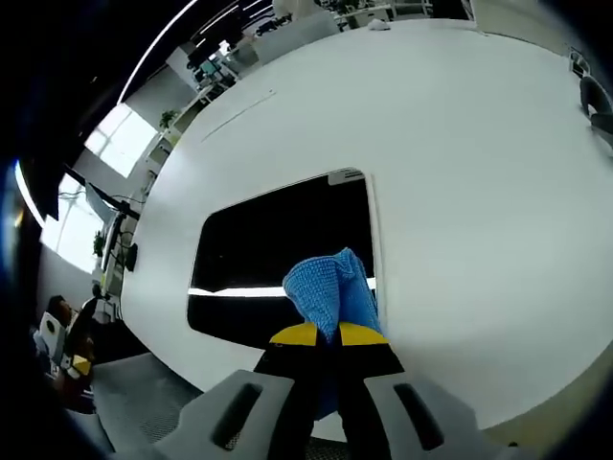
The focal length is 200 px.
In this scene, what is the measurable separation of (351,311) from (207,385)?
0.650 ft

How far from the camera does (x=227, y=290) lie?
0.184 meters

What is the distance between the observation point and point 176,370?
0.178 meters

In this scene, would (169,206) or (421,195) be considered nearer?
(421,195)

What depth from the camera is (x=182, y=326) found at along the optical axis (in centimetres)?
20.3

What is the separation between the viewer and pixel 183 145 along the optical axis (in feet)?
2.176

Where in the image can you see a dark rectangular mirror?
[268,255]

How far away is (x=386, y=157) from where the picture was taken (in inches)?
6.80

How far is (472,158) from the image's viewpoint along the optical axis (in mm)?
133

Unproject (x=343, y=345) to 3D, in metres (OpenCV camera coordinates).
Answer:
(0.011, 0.050, 0.078)

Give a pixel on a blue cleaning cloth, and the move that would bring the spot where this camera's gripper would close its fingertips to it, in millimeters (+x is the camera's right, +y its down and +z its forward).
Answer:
[330, 287], offset (-5, -27, -26)

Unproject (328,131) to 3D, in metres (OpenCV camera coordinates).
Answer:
(0.012, -0.125, 0.228)

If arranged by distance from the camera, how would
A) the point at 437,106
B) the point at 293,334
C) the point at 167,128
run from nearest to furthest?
the point at 293,334 → the point at 437,106 → the point at 167,128

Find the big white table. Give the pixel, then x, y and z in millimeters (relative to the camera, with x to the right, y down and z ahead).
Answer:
(460, 163), at (125, -61, 137)

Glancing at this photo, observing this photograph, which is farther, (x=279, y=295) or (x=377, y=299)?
(x=279, y=295)

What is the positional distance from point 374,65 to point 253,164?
0.303 meters

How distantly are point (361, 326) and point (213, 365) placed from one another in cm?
17.8

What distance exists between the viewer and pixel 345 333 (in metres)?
0.087

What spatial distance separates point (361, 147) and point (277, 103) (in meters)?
0.272

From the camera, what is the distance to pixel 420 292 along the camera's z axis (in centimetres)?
11.6
